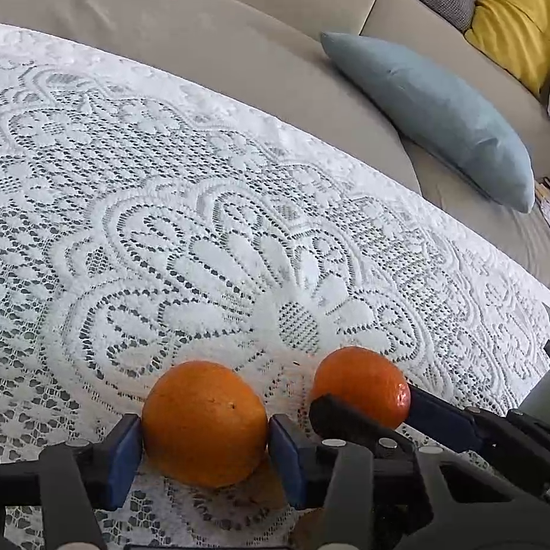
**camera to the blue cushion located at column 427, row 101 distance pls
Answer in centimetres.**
59

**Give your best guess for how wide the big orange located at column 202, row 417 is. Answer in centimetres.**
4

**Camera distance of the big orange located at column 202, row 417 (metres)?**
0.14

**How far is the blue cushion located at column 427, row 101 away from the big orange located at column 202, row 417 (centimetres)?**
69

